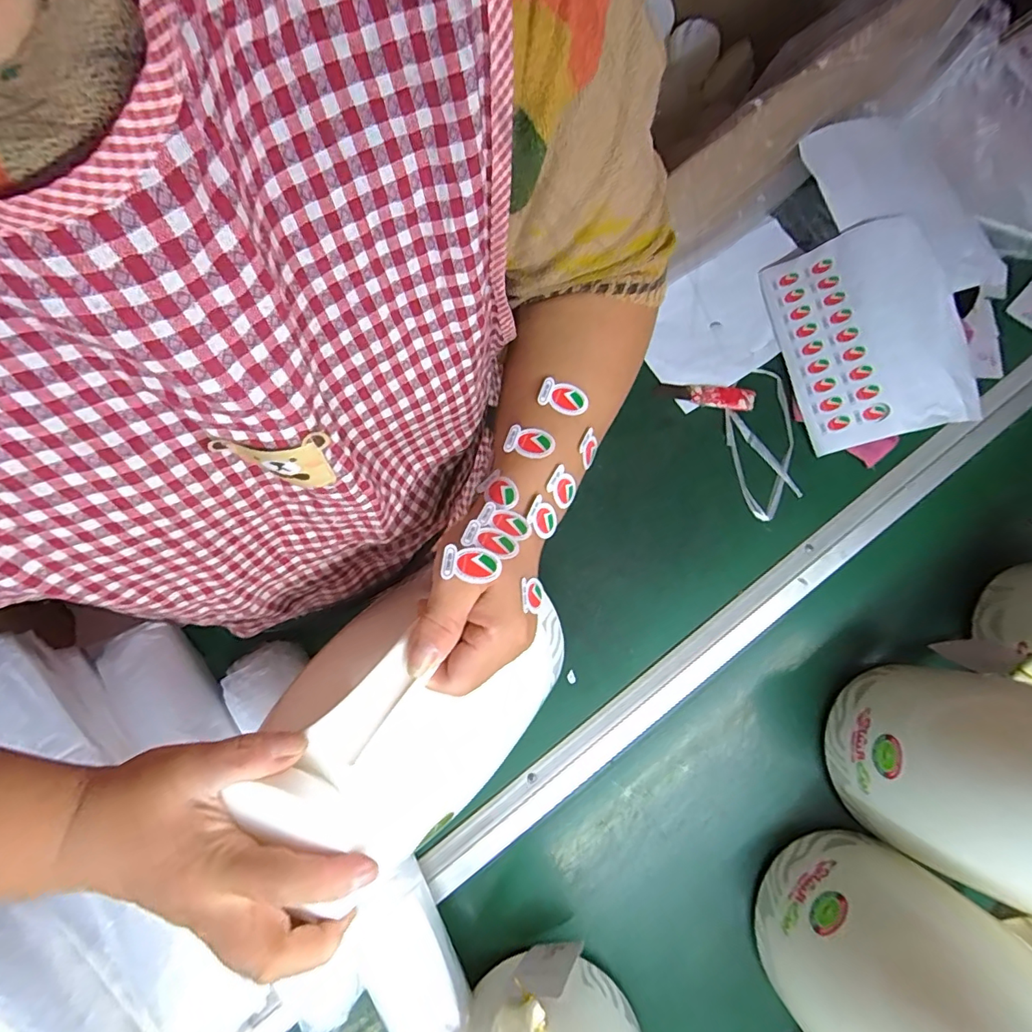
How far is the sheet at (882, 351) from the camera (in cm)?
53.8
